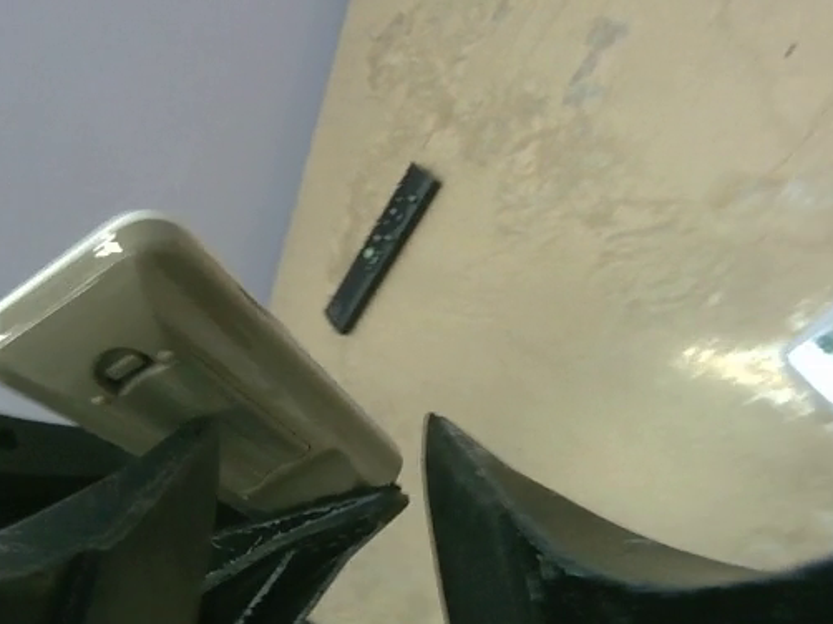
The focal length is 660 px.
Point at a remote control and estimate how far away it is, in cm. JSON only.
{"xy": [418, 185], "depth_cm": 51.0}
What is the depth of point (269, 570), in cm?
19.3
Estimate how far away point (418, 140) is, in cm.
54.3
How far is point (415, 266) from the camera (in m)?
0.513
